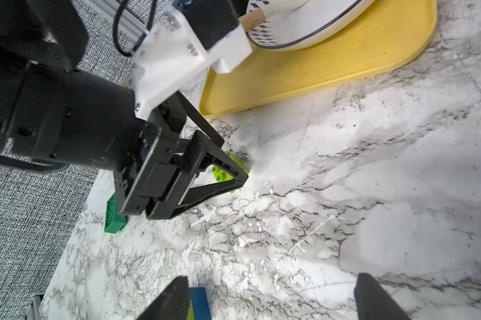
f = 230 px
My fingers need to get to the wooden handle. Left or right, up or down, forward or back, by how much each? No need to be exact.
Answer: Head 2 centimetres to the left, 11 centimetres up and 26 centimetres forward.
